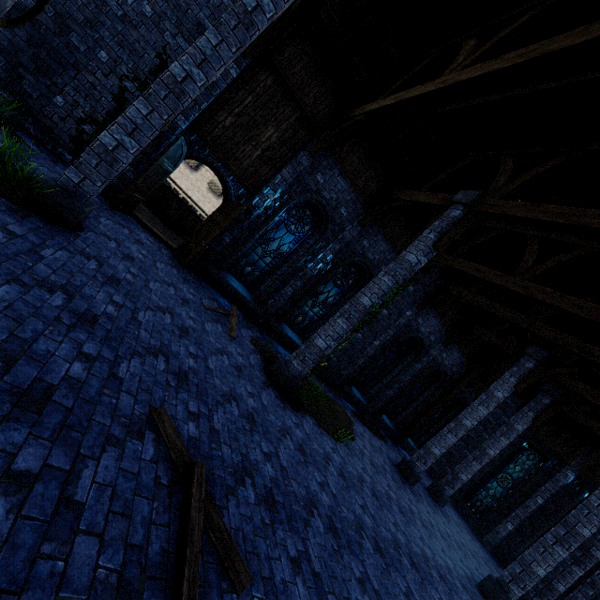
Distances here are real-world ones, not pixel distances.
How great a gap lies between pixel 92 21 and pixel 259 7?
4863mm

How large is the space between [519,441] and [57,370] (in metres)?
21.5

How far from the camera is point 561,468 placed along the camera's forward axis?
15.1 meters

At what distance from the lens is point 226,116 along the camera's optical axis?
8.47m

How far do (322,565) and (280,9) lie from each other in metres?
8.36

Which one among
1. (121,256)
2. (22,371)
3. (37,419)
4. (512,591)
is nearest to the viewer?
(37,419)

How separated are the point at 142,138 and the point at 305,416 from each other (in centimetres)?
693

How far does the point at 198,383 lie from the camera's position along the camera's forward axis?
476 cm

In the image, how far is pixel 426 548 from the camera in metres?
7.53

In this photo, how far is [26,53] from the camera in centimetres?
674

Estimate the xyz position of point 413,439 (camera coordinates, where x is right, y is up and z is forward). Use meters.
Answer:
(6.81, -8.32, 17.94)

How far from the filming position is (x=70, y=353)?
3.16 metres

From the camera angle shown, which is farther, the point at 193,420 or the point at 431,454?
the point at 431,454

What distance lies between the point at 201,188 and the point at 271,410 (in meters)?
26.0

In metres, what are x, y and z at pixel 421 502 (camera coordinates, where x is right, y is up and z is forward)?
(4.47, -7.44, 11.05)

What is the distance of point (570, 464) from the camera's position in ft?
48.4

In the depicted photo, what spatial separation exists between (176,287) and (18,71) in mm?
5945

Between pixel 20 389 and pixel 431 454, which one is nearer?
pixel 20 389

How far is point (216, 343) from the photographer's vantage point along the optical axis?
21.8 feet

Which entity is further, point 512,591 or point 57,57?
point 512,591

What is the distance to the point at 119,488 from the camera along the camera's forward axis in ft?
8.20

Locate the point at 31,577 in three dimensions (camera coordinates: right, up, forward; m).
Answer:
(-1.53, -1.59, 1.71)

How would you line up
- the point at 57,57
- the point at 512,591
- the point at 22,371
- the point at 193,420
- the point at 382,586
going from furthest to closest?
the point at 512,591, the point at 57,57, the point at 382,586, the point at 193,420, the point at 22,371
